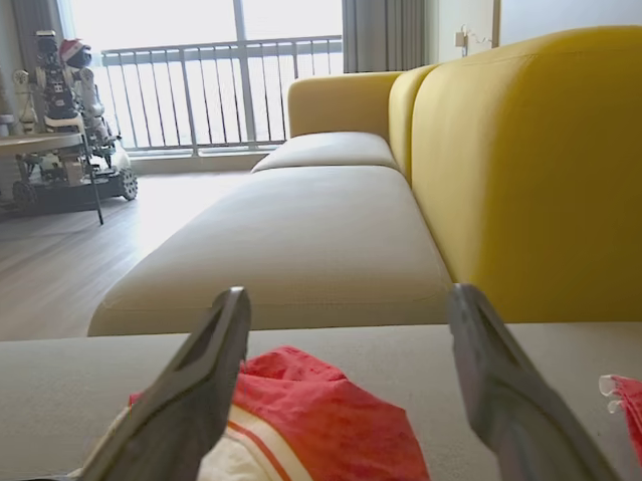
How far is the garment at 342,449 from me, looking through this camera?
approx. 0.8 feet

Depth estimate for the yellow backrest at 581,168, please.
approx. 1.9 feet

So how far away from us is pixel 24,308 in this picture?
approx. 5.3 feet

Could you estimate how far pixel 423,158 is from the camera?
approx. 4.2 feet

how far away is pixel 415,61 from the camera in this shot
approx. 11.9 feet

